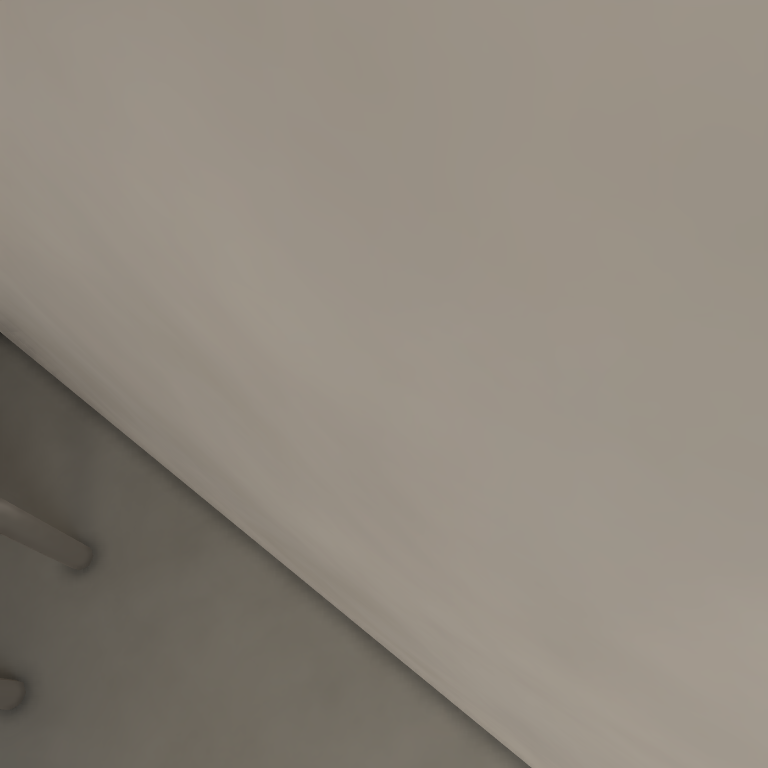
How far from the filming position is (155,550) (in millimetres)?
1298

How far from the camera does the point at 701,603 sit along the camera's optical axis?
18.2cm

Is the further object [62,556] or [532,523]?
[62,556]

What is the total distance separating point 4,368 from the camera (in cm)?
153.0

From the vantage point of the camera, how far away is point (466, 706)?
1003 mm

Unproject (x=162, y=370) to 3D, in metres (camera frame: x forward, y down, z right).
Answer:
(0.473, -0.011, -0.172)

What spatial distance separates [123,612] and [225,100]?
1.314 metres

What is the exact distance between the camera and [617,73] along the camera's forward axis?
82 millimetres

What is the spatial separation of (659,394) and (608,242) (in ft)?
0.125

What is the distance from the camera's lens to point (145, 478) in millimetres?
1378

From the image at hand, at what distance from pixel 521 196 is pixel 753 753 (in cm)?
27.1

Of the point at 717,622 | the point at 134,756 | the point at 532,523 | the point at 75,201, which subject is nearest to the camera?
the point at 717,622

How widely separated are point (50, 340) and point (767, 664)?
3.039ft

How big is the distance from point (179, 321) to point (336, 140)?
0.730 ft

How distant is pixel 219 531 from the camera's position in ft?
4.313

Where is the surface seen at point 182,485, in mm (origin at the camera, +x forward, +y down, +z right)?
(1368, 229, -454)

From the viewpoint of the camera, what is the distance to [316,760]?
1.106 meters

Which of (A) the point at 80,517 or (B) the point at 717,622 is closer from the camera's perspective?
(B) the point at 717,622

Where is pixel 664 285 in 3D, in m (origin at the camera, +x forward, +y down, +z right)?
(0.103, -0.017, 0.048)

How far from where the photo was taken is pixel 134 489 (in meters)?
1.366

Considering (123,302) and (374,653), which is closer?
(123,302)

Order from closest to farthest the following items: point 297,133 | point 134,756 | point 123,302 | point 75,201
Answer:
point 297,133, point 75,201, point 123,302, point 134,756

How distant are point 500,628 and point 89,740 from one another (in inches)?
43.10
